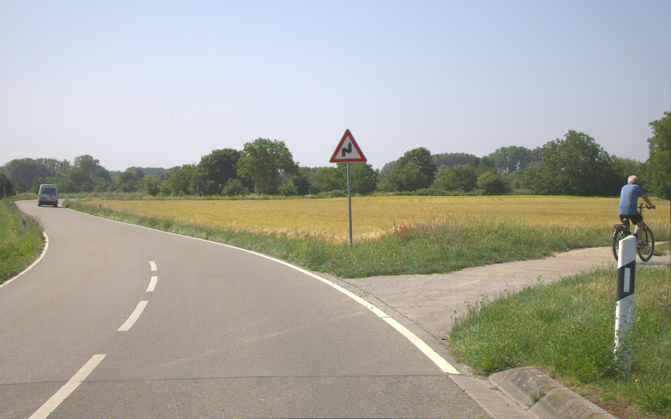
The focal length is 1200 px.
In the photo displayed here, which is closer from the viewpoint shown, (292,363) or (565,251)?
(292,363)

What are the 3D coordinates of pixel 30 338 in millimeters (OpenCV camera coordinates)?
(-3309, 1451, 13078)

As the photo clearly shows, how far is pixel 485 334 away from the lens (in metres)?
11.4

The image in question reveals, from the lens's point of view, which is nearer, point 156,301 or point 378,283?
point 156,301

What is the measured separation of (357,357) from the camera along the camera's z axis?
11030 mm

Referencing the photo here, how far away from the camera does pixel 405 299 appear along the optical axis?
16764 millimetres

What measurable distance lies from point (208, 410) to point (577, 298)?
21.8 ft

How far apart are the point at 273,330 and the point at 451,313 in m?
2.54

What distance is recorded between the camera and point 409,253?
2232 cm

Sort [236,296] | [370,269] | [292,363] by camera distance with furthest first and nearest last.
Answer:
[370,269] → [236,296] → [292,363]

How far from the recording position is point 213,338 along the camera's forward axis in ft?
41.2

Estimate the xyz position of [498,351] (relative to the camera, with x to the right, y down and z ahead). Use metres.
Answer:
(1.40, 1.23, 10.11)

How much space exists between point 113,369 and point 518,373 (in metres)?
3.47

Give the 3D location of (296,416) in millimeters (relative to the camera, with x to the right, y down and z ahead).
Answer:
(-253, 1426, 8138)

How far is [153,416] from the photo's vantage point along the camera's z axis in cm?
823

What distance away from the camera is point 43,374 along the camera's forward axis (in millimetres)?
10253

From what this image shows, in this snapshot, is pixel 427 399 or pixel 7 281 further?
pixel 7 281

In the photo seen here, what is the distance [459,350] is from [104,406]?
4.04m

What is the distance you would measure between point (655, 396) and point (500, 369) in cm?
204

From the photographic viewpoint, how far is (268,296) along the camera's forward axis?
58.1 feet

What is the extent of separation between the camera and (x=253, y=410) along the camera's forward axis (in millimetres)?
8383

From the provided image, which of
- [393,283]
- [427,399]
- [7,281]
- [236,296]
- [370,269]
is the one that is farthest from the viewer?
[7,281]

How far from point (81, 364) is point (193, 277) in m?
11.8
